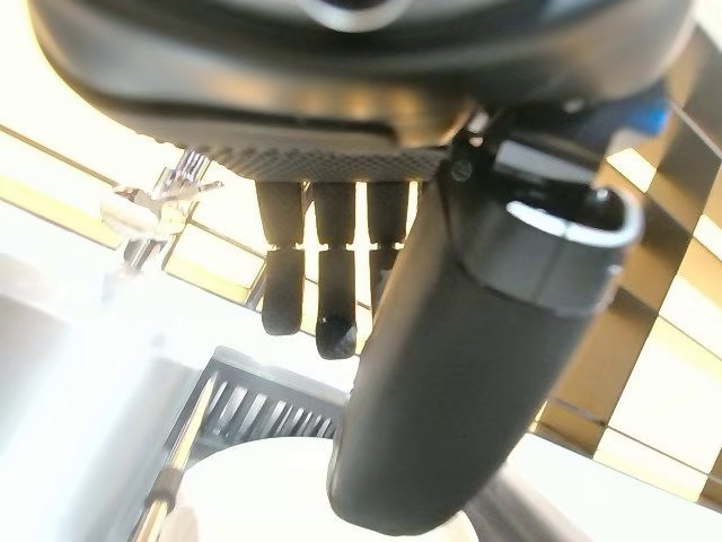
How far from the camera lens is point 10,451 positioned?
31.0 cm

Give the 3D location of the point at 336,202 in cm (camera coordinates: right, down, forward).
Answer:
(-1.5, -3.0, 12.4)

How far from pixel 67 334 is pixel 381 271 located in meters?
0.34

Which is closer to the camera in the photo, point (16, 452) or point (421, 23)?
point (421, 23)

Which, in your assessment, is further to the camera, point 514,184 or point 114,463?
point 114,463

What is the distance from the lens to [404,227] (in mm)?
132

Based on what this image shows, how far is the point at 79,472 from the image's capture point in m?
0.32

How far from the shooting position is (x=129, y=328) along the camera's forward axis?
1.071 ft

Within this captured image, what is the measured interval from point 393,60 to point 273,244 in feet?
0.33

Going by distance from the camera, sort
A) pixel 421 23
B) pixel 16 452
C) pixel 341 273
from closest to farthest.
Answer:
1. pixel 421 23
2. pixel 341 273
3. pixel 16 452

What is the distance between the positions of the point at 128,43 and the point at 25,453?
441 mm

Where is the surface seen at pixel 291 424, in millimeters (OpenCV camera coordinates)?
(-84, 136, 337)

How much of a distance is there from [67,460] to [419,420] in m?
0.42

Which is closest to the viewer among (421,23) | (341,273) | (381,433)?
(421,23)

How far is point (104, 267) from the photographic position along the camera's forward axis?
0.34m

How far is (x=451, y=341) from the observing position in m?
0.05

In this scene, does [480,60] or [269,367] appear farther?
[269,367]

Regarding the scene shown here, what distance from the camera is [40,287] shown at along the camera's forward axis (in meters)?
0.30

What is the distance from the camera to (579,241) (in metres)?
0.05

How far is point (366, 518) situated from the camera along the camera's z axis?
7.2 centimetres

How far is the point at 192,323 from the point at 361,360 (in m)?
0.34

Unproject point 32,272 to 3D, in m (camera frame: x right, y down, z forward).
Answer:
(-0.304, -0.011, 0.302)

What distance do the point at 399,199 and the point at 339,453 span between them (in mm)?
85
